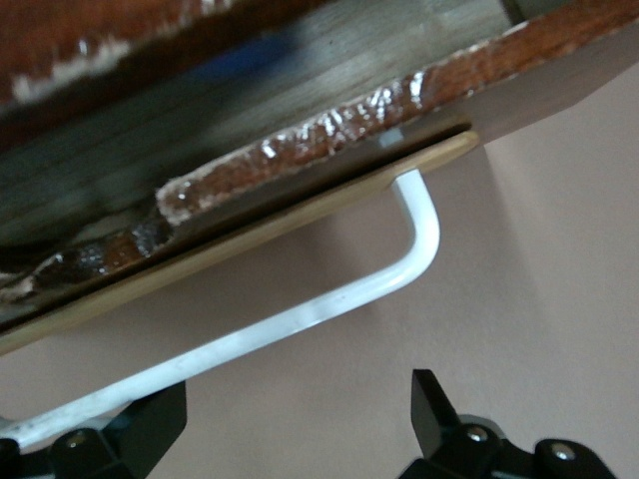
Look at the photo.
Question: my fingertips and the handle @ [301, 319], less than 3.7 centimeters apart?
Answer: no

